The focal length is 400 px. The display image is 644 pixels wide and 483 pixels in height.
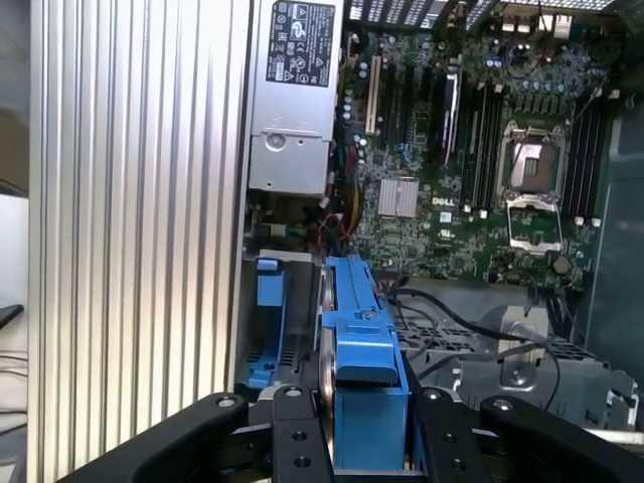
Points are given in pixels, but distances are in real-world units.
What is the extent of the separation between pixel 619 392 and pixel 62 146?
0.687m

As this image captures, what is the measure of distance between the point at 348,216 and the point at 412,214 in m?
0.095

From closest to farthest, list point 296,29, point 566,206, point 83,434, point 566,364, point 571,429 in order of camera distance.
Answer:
point 571,429 < point 296,29 < point 566,364 < point 566,206 < point 83,434

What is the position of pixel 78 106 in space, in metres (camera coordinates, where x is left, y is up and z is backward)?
(0.312, 0.181, -0.507)

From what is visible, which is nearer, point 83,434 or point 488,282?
point 488,282

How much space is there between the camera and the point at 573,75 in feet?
1.535

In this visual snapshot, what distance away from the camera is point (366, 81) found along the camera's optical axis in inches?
18.26

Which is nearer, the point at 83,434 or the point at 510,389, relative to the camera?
the point at 510,389

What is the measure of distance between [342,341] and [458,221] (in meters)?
0.404

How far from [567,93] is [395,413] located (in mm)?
504

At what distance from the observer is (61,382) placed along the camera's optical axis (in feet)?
1.732

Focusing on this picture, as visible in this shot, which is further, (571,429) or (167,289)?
(167,289)

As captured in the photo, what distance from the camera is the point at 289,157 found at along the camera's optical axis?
0.330 meters

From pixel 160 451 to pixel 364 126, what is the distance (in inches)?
17.02

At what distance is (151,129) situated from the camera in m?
0.501

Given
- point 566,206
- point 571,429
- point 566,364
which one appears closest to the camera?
point 571,429

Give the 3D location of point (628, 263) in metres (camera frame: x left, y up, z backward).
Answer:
(-0.338, -0.018, -0.434)

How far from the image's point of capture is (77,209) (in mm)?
517

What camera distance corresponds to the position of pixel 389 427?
11.4 cm

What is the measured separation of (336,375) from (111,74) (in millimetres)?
537

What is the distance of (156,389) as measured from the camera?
20.89 inches

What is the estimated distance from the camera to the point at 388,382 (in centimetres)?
11.5

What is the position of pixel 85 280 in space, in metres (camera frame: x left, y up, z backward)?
(0.311, -0.044, -0.520)
